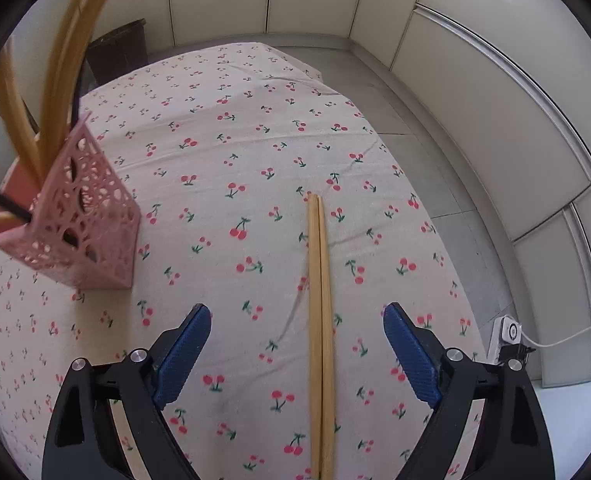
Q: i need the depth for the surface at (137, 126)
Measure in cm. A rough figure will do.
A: 20 cm
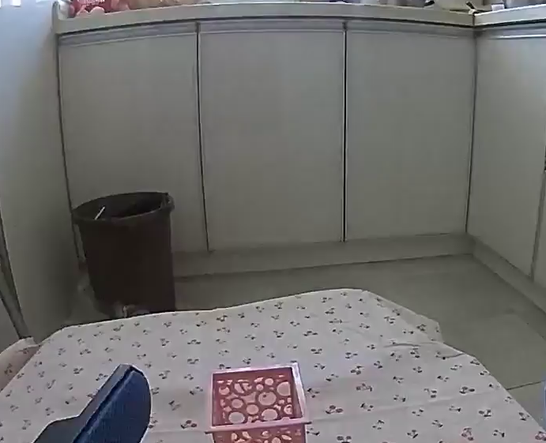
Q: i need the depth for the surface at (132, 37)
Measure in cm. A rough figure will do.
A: 121 cm
